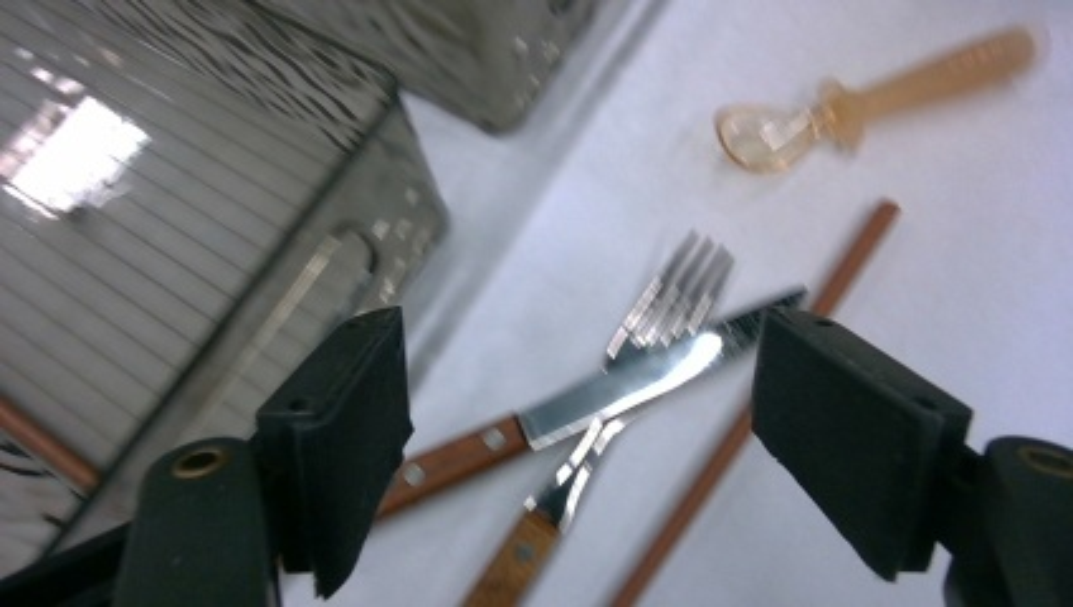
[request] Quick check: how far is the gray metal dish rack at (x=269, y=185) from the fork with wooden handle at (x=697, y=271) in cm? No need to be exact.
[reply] 17 centimeters
